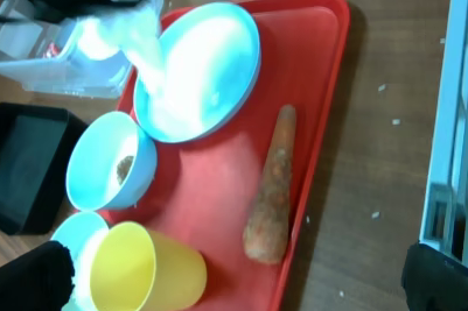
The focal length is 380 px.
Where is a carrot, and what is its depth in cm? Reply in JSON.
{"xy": [266, 228], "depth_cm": 30.2}
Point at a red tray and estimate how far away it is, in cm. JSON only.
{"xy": [194, 205], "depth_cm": 39.2}
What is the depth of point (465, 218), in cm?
24.9
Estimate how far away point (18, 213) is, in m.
0.567
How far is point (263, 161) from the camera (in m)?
0.368
